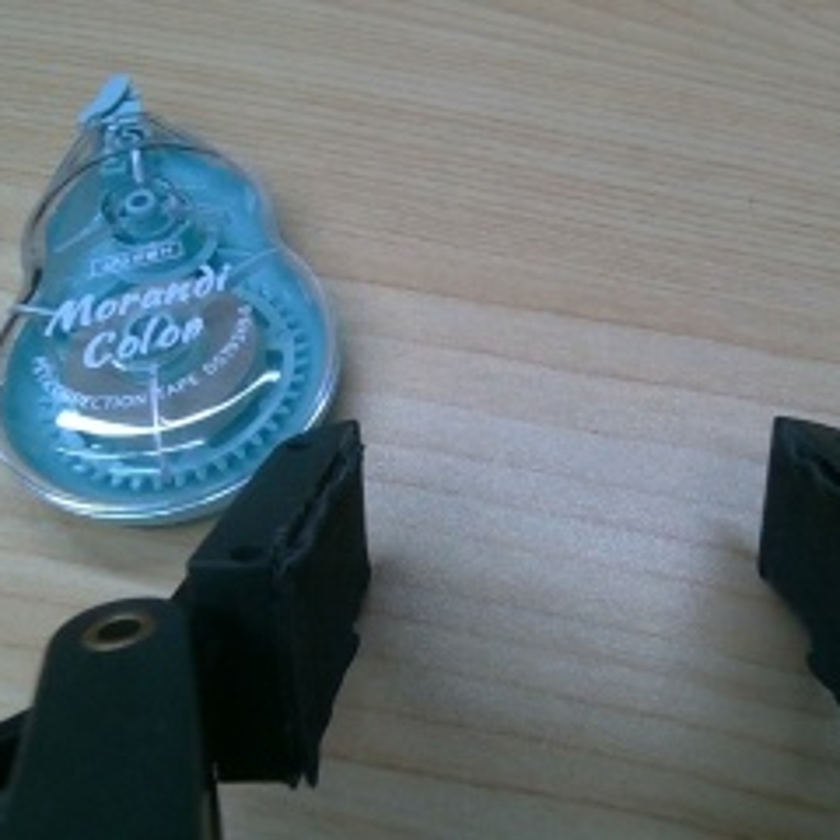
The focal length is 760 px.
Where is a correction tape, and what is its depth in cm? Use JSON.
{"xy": [162, 348], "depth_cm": 10.8}
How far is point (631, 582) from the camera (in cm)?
10.8
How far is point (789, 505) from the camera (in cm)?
8.5
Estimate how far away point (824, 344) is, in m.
0.129
